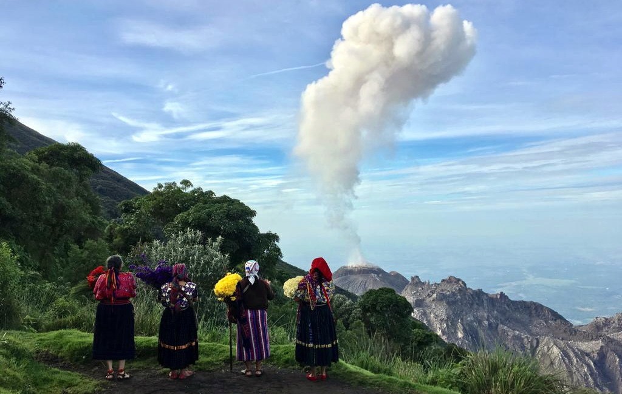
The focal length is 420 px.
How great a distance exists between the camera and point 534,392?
6.62 m

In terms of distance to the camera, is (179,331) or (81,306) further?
(81,306)

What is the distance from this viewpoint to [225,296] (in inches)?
285

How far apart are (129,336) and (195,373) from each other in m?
1.33

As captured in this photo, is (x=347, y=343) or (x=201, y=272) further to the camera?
(x=201, y=272)

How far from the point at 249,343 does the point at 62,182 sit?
27778mm

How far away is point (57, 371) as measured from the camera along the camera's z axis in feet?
23.2

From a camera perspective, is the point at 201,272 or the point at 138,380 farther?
the point at 201,272

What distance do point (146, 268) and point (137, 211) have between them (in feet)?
95.7

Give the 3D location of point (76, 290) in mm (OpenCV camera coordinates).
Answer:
(-6474, 2586, 11594)

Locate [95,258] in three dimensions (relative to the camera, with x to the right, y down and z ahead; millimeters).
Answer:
(-10680, 3073, 20797)

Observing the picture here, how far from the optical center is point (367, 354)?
28.5 feet

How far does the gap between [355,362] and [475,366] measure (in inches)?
93.1

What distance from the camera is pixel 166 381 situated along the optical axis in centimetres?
703

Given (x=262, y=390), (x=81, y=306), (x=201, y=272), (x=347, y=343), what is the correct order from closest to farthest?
(x=262, y=390), (x=347, y=343), (x=81, y=306), (x=201, y=272)

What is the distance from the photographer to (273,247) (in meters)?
33.7

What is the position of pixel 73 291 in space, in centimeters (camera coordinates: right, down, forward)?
(-673, 266, 1186)

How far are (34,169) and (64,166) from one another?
9.49 m

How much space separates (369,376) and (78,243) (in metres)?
28.6

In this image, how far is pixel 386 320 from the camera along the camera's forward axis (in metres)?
39.7

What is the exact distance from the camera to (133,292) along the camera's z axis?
7223 millimetres

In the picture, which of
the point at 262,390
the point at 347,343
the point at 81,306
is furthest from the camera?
the point at 81,306

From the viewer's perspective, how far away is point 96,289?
7117mm
